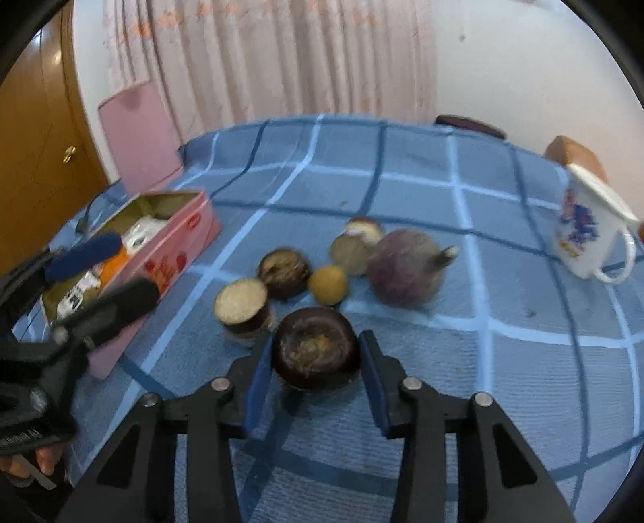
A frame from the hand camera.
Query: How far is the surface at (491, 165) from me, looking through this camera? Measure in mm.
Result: 251 mm.
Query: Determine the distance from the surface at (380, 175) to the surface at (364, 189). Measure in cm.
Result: 4 cm.
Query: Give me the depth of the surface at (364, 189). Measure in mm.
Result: 269 mm.
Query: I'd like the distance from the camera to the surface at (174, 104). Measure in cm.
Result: 73 cm.
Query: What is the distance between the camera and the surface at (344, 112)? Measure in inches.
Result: 50 in.
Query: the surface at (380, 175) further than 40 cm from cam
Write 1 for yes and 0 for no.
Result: 0
